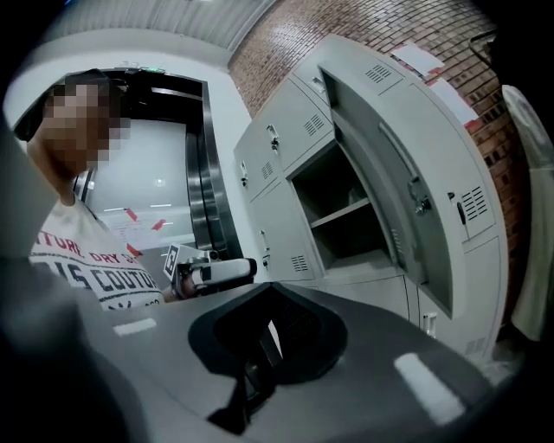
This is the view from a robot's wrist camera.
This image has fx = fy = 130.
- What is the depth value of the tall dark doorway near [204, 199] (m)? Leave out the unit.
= 0.792
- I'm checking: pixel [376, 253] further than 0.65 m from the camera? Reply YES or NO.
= NO
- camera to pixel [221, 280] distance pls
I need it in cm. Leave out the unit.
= 16.5
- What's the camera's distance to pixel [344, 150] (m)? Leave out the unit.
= 0.351
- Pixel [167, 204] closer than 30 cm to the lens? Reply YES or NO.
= NO
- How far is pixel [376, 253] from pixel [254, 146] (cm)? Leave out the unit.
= 79.6
